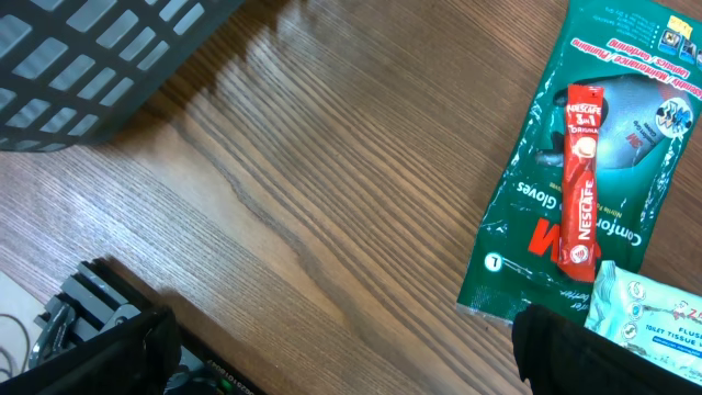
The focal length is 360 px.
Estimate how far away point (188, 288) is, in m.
0.296
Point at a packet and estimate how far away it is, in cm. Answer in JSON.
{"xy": [627, 49], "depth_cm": 28.6}
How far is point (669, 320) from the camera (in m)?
0.267
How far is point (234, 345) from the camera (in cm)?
29.4
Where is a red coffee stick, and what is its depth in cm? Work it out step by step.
Pixel: (584, 110)
Opposite edges: (576, 278), (585, 87)
Size in pixels = √((585 − 576)² + (278 − 87)²) = 191 px
True size ≈ 15.3 cm
Distance = focal length × true size / size in pixels = 360 × 15.3 / 191 = 28.8 cm
